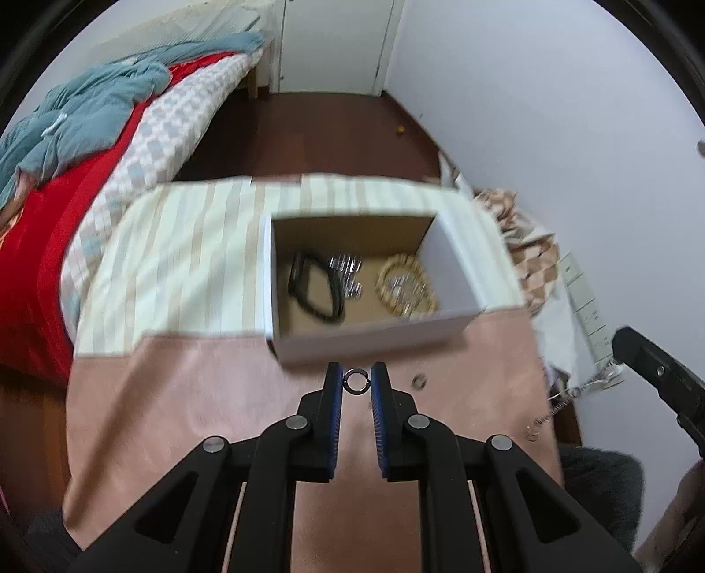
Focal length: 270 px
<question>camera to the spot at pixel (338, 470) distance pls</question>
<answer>19.6 centimeters</answer>
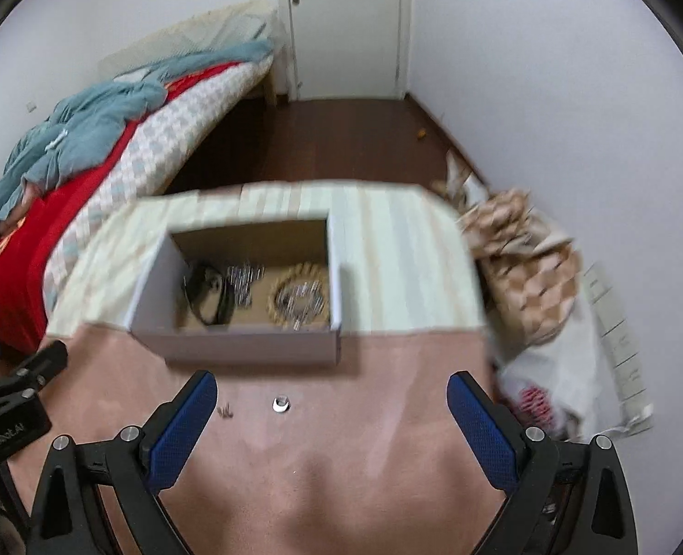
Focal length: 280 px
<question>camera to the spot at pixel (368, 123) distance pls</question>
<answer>161.3 centimeters</answer>
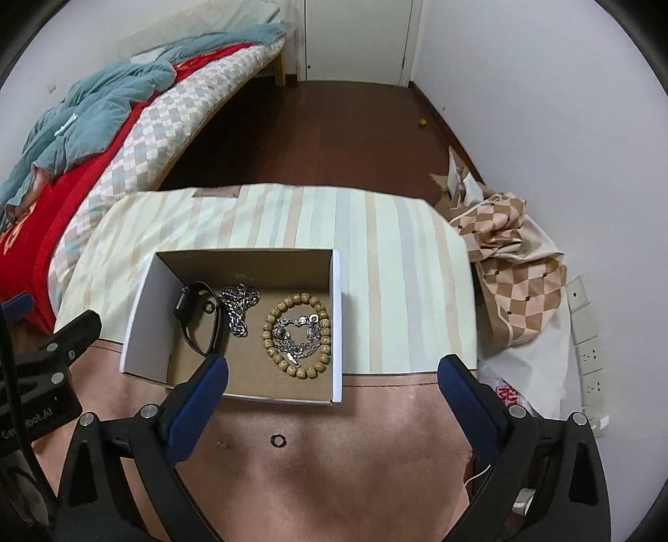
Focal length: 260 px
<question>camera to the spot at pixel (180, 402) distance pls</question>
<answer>6.7 centimeters</answer>
